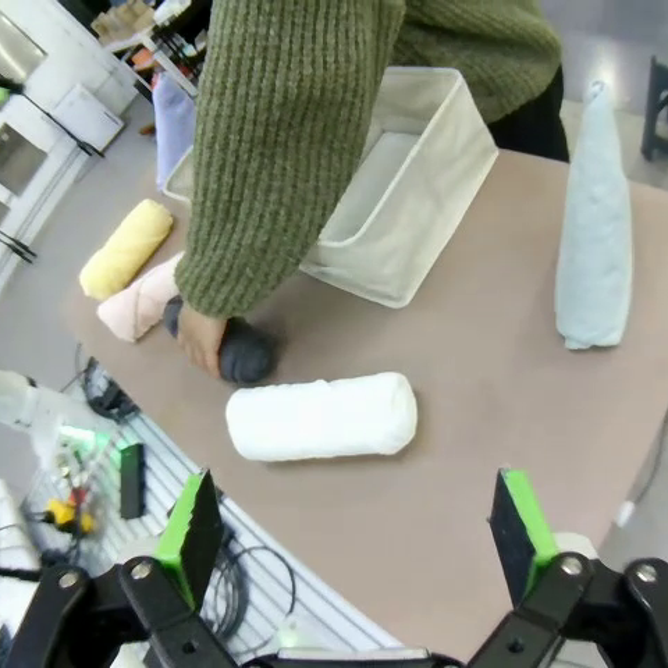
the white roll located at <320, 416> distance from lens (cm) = 52
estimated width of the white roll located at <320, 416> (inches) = 3
